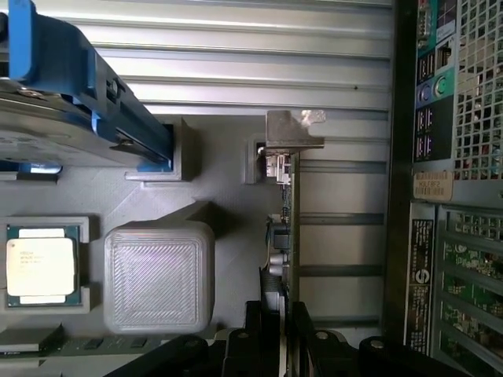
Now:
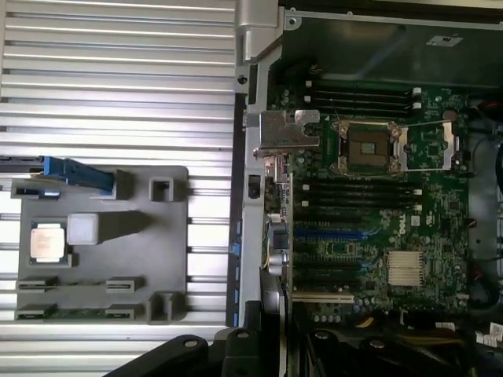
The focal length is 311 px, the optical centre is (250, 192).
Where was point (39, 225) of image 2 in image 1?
[23, 231]
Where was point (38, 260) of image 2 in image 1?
[23, 300]
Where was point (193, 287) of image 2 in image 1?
hidden
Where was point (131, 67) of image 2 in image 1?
out of view
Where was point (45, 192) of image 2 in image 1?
[31, 168]
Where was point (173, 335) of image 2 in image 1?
out of view
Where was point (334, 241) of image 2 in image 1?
out of view
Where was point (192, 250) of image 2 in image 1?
[308, 274]
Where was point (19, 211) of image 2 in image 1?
out of view
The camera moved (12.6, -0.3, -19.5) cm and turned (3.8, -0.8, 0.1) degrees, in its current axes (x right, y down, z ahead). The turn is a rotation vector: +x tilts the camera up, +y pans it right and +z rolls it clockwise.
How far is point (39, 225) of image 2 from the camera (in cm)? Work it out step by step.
In image 1: (23, 231)
Lens distortion: small
With the camera's turn undone = (23, 231) rotated by (-3.8, 0.8, -0.1) degrees = (27, 252)
Shift in y = 252 - 225 = 27 px
Pixels from centre = 252 - 192 = 60 px
Depth = (focal length · move down - pixels from centre · move ahead) / shift = (311 · (-0.3) - 60 · (-19.5)) / 27 = (-93.3 - (-1170)) / 27 = 1076.7 / 27 = 39.9 cm
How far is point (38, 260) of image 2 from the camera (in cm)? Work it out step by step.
In image 1: (23, 300)
Lens distortion: small
With the camera's turn undone = (23, 300) rotated by (-3.8, 0.8, -0.1) degrees = (24, 323)
Shift in y = 323 - 260 = 63 px
Pixels from centre = 323 - 192 = 131 px
Depth = (focal length · move down - pixels from centre · move ahead) / shift = (311 · (-0.3) - 131 · (-19.5)) / 63 = (-93.3 - (-2554.5)) / 63 = 2461.2 / 63 = 39.1 cm
